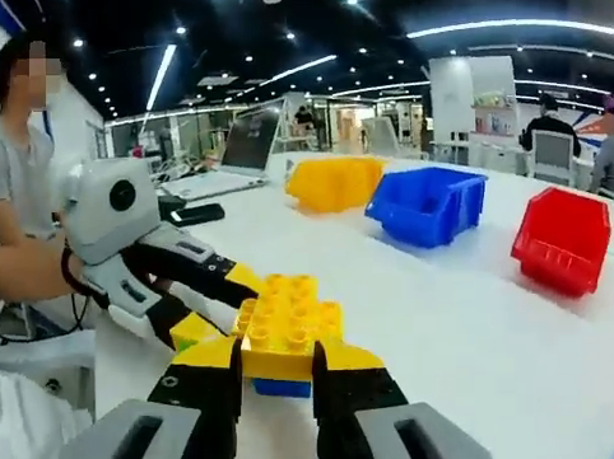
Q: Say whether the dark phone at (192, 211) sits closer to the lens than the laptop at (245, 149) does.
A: yep
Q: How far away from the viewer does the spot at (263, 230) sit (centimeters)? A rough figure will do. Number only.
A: 41
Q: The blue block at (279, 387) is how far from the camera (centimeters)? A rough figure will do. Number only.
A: 13
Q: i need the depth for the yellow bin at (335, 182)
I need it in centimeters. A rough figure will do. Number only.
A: 45
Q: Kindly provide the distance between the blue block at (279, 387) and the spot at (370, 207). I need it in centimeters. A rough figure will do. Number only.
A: 28
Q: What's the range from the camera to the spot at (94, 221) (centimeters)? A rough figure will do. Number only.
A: 13
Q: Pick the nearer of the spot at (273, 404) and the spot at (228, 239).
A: spot at (273, 404)
